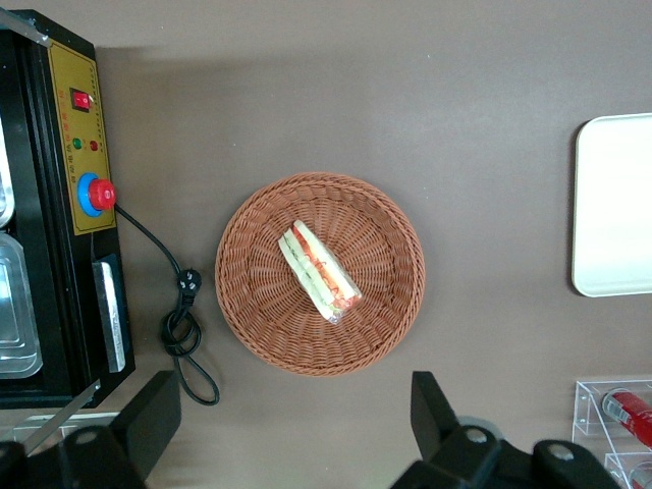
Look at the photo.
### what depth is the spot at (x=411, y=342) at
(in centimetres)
About 62.4 cm

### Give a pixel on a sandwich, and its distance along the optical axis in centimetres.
(x=321, y=271), 50.3 cm

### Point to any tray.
(x=613, y=204)

